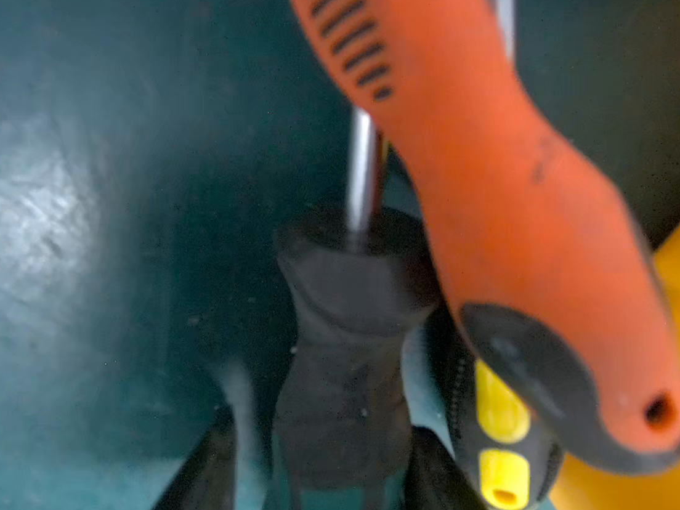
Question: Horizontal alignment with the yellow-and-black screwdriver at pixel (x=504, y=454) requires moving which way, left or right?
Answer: right

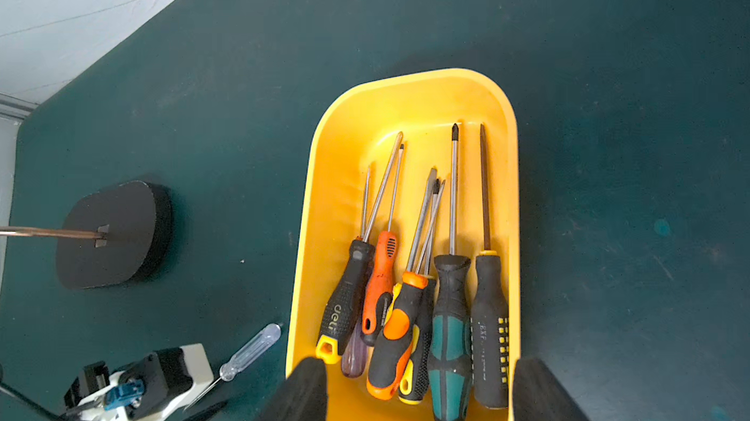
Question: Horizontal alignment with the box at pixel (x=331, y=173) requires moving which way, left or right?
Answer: left

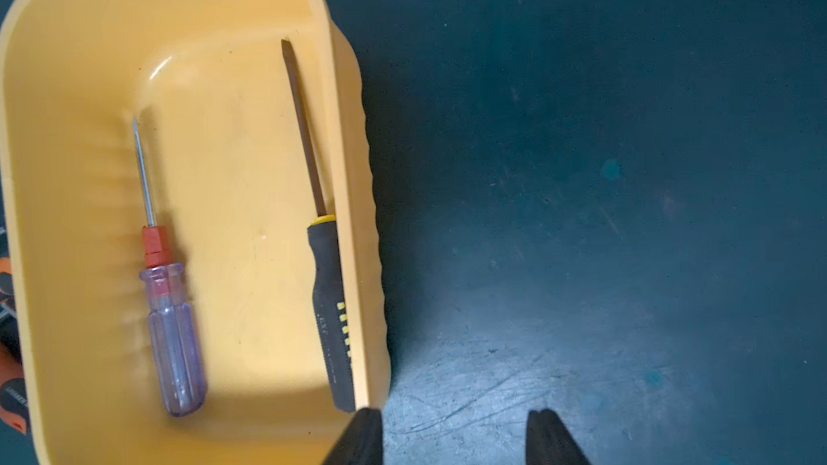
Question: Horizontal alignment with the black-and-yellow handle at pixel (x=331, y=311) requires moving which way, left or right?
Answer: left

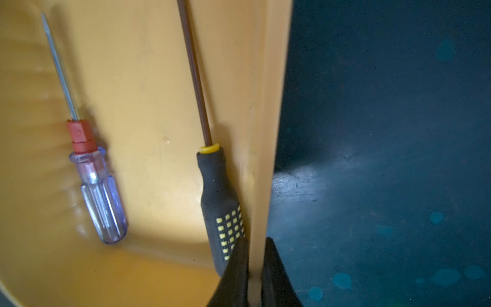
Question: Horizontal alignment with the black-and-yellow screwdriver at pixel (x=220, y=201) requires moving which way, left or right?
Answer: left

